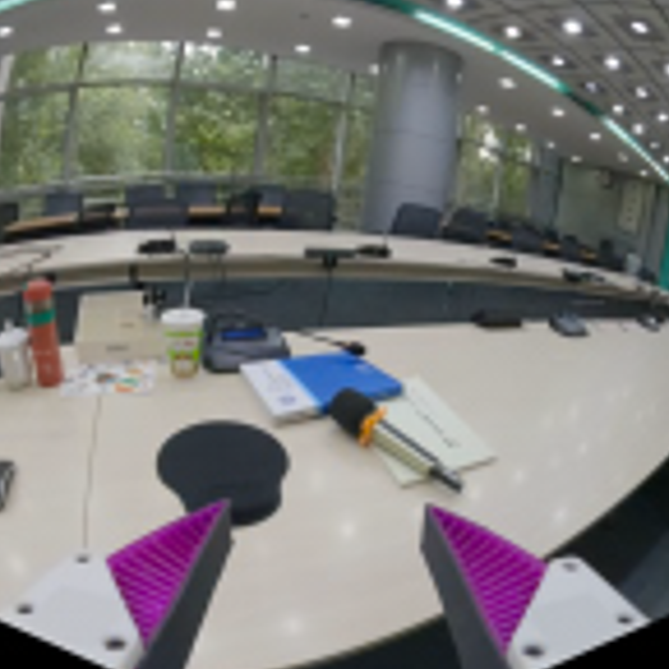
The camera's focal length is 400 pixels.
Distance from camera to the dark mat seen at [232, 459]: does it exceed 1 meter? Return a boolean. False
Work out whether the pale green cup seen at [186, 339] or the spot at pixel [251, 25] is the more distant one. The spot at pixel [251, 25], by depth.
